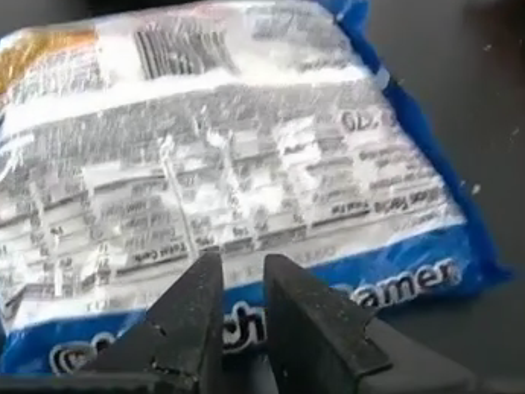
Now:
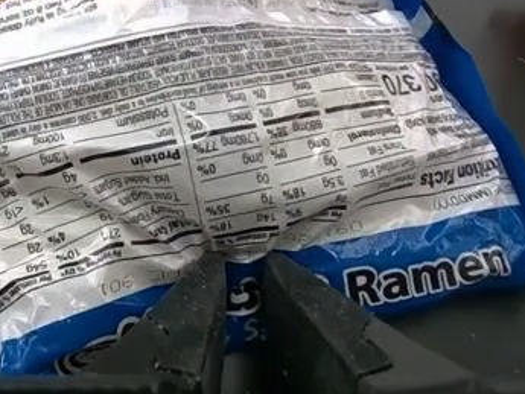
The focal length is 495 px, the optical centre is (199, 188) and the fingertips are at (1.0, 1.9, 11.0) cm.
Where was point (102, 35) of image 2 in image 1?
[110, 99]
